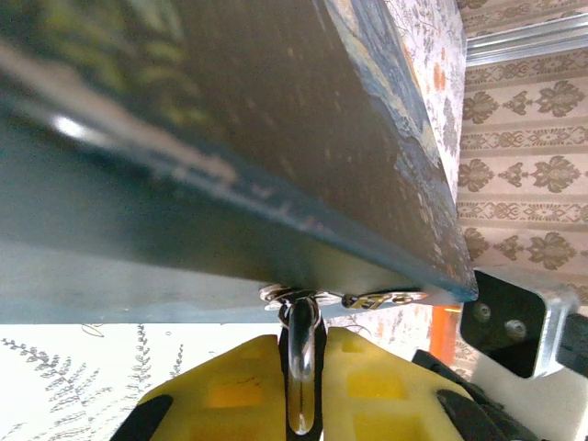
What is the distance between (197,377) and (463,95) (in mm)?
767

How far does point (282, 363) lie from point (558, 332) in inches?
5.34

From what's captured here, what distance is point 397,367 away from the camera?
0.072m

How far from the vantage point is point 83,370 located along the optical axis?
0.415 ft

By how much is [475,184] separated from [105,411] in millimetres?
750

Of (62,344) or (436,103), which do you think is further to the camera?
(436,103)

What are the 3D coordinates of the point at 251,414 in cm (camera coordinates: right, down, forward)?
(-0.7, 3.2, 5.8)

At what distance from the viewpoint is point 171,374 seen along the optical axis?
0.158 metres

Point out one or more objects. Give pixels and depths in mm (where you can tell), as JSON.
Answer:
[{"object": "silvery shackle", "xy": [300, 368], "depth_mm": 72}, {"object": "blue printed box", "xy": [231, 138]}, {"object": "metal hasp", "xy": [299, 296]}]

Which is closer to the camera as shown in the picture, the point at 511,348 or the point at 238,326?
the point at 511,348

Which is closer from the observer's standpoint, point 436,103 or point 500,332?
point 500,332

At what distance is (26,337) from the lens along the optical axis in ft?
0.365

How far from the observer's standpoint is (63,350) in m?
0.121

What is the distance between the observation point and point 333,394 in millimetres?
65

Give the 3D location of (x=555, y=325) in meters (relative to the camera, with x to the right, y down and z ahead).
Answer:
(0.109, 0.044, 0.149)

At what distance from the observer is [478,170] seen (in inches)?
28.60

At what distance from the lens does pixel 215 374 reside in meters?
0.072

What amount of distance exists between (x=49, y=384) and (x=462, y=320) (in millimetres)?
180
